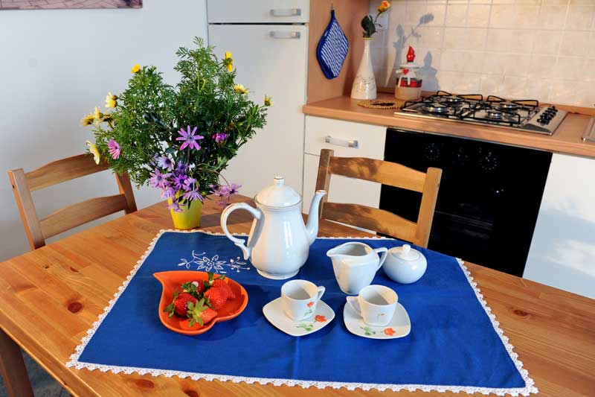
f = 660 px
**What's the depth of the white saucer at (297, 325) in this frame in meters?**
1.23 m.

**Am I right that the white ceramic teapot at (277, 230) is wider than 0.1 m?**
Yep.

**What is the length of the blue hanging pot holder at (332, 48) at its widest or tallest, whichever is longer in meters?**
0.27 m.

